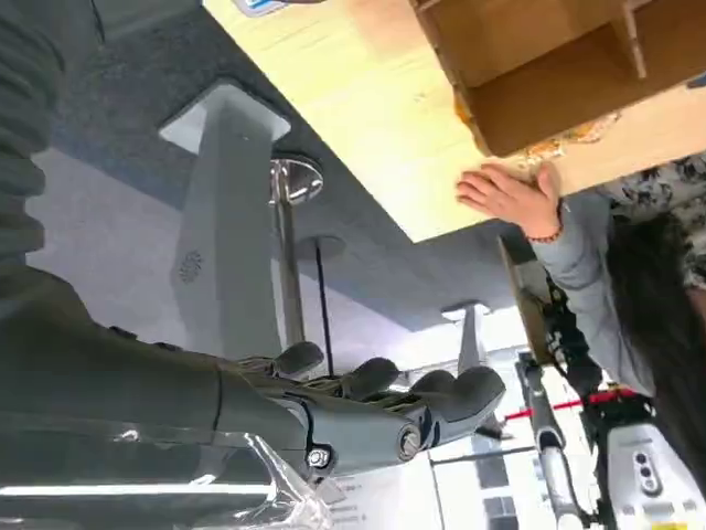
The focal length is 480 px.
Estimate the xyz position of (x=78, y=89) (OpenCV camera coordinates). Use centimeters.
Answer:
(-73.1, -46.7, 127.9)

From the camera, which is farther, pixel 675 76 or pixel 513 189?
pixel 513 189

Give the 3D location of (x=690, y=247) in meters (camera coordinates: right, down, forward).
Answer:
(0.507, -0.026, 0.703)

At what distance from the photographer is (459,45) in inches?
11.96

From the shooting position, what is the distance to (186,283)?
1204 mm

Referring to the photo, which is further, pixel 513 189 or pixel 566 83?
pixel 513 189

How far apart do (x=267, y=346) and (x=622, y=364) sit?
0.78m

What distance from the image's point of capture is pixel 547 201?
0.62 m

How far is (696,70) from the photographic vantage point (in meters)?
0.25

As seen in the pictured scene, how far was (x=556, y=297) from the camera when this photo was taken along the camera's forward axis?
6.579ft

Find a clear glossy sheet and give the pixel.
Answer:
(225, 486)

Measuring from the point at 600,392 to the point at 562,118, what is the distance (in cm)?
182.7

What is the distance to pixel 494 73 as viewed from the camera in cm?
31.6

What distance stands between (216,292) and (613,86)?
98.7 cm

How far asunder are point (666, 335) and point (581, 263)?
0.16m

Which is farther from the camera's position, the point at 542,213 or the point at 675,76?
the point at 542,213

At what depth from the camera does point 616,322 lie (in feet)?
2.57

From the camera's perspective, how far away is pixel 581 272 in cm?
78.6
